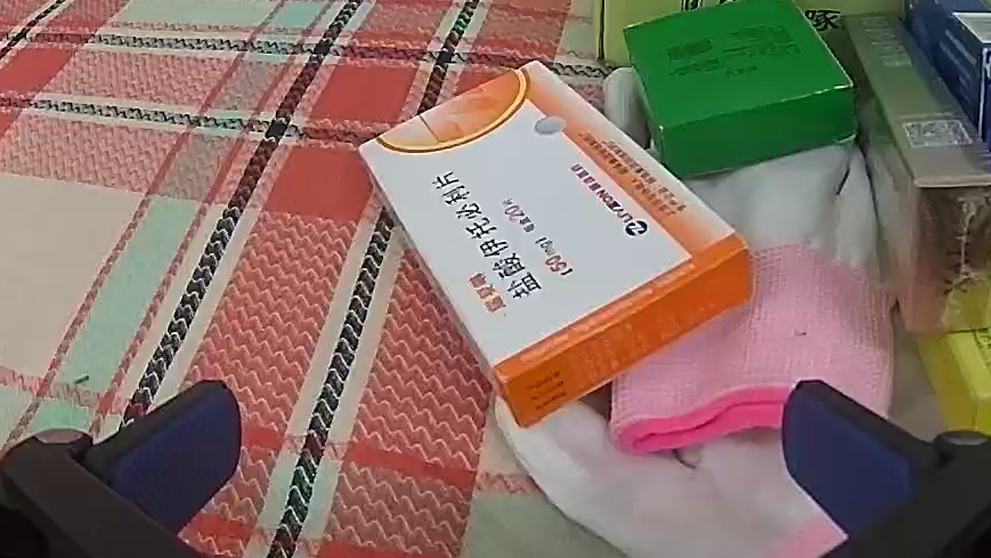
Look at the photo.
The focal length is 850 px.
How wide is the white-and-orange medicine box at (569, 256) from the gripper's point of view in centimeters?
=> 6.5
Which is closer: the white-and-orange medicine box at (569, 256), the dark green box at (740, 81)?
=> white-and-orange medicine box
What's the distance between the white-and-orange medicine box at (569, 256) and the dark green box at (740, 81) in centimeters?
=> 8.3
